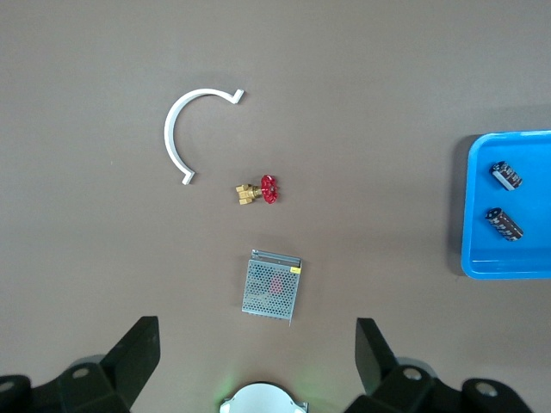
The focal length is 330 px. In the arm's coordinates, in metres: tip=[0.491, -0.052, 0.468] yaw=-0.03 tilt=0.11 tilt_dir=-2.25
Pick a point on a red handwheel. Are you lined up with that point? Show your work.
Red handwheel: pixel (269, 184)
Spot straight below the gripper: (289, 198)
Offset right in the image ≈ -0.035 m
Offset up in the image ≈ 0.031 m
Image right, in the arm's axes = (cos(yaw), sin(yaw)) = (cos(-0.03), sin(-0.03)) = (1.000, -0.030)
Image up, in the arm's axes = (-sin(yaw), cos(yaw)) = (0.030, 1.000)
Move = offset right · image right + offset up · image up = -0.035 · (1.000, -0.030) + 0.031 · (0.030, 1.000) = (-0.034, 0.032) m
Goal = tip + move = (0.491, -0.052) + (-0.034, 0.032) = (0.457, -0.020) m
Length of the move = √((-0.034)² + 0.032²) = 0.047 m
Lined up (within 0.02 m)? 0.047 ≥ 0.02, so no
